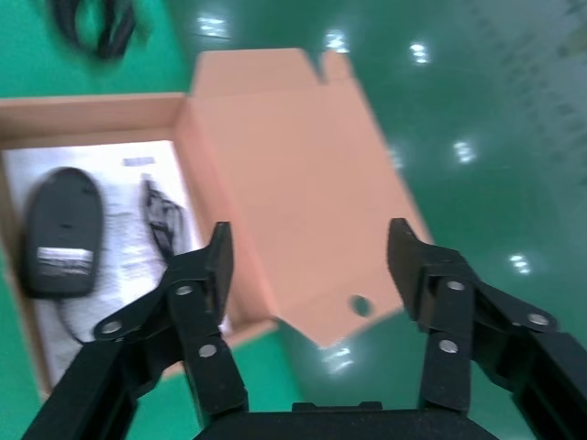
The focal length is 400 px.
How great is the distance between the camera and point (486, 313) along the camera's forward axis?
11.1 cm

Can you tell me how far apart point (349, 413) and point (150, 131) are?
393 millimetres

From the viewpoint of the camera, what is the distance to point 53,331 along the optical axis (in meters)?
0.309

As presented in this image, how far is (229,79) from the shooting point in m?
0.412

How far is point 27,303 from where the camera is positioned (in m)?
0.300

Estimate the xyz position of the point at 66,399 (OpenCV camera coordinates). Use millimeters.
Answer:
(-44, 35, 77)

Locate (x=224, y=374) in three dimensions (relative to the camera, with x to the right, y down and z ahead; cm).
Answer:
(-1.4, 3.2, 8.2)

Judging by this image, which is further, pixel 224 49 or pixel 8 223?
pixel 224 49

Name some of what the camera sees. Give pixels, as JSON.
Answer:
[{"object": "lid", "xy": [300, 183]}]

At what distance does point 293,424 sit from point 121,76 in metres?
0.455

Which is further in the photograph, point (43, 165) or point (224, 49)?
point (224, 49)

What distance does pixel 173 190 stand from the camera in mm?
400

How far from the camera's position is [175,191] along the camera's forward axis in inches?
15.73

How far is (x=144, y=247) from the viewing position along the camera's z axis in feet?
1.204

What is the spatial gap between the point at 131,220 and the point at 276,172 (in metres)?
0.147

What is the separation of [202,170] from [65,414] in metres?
0.330

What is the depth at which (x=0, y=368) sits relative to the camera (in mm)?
288
